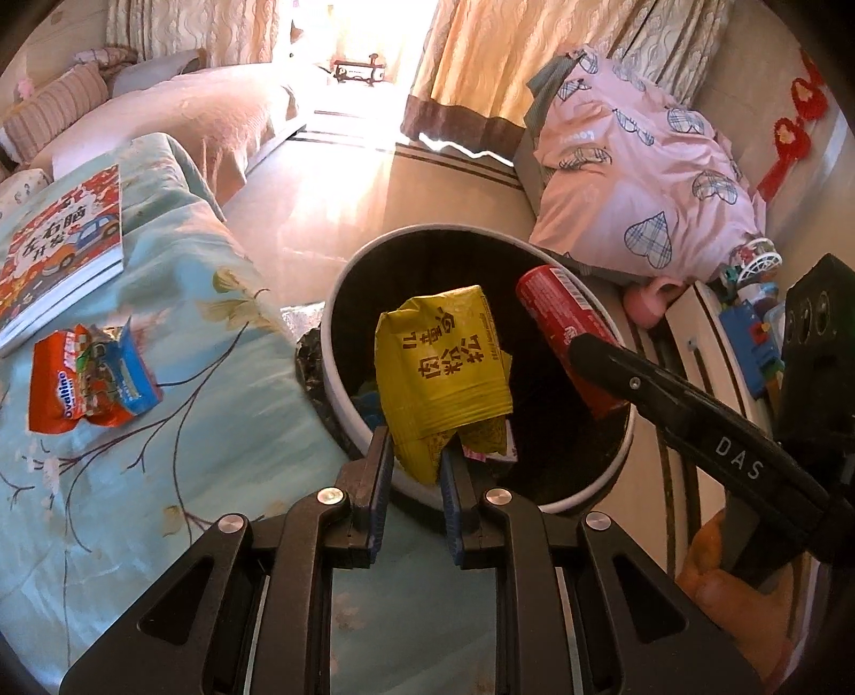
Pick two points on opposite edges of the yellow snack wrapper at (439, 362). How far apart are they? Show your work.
Real span ≈ 5.2 cm
Opposite edges: (419, 296), (466, 446)
Span in pixels = √((466 − 419)² + (446 − 296)²) = 157 px
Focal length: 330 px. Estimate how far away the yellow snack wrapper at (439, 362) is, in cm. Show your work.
Distance = focal length × real span / span in pixels = 330 × 5.2 / 157 = 10.9 cm
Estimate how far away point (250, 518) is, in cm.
12.2
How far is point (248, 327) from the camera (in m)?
0.17
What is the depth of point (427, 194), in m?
1.21
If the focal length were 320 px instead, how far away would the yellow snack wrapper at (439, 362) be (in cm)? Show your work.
Distance = focal length × real span / span in pixels = 320 × 5.2 / 157 = 10.6 cm
